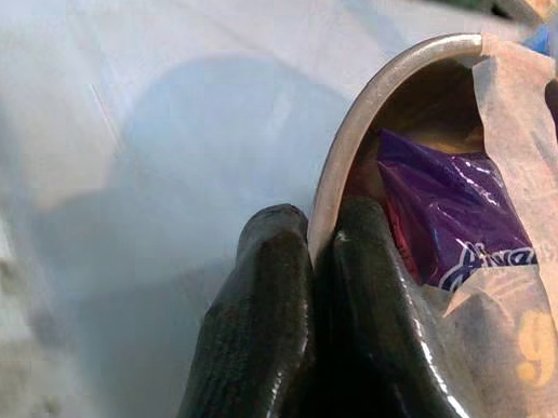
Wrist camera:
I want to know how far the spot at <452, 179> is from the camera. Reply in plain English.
Roughly 0.110 meters.
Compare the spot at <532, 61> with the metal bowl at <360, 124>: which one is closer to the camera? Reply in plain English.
The metal bowl at <360, 124>.
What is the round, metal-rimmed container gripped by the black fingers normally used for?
Holding or serving food
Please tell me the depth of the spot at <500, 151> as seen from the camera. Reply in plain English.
I'd estimate 0.119 meters.
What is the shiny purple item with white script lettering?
A snack or candy wrapper
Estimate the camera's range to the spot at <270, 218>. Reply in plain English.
Roughly 0.083 meters from the viewpoint.
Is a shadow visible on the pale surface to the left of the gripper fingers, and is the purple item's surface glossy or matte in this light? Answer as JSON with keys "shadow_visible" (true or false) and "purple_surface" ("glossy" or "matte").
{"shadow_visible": true, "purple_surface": "glossy"}
